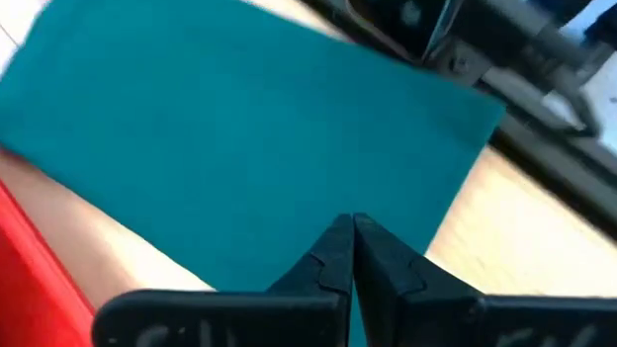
Prompt: Distance of the point at (483,158) from the lens? No need to be exact. Write numbers in words.
Response: Fourteen centimetres.

Prompt: Give me the range from the camera to the point at (397,22). No need to be exact. Write numbers in words.
Response: Thirteen centimetres.

Prompt: Distance between the point at (9,205) and the point at (52,262) please
No need to be exact. Write numbers in words.
Response: Four centimetres.

Prompt: How far do you reckon the point at (397,22) is from the point at (338,192)? No need to be exact. Write numbers in words.
Response: Eight centimetres.

Prompt: Please report the distance between the lens and the point at (264,161). No need to be exact. Write numbers in words.
Response: Fifteen centimetres.

Prompt: How far does the point at (9,205) lie from the point of view of this shot? No need to be exact. Write numbers in words.
Response: Fourteen centimetres.

Prompt: Tell me the distance between the camera and the point at (427,187). No need to be exact. Write numbers in words.
Response: Fourteen centimetres.

Prompt: Tell me the distance between the camera and the point at (338,192). No need to be exact. Write numbers in words.
Response: Fourteen centimetres.

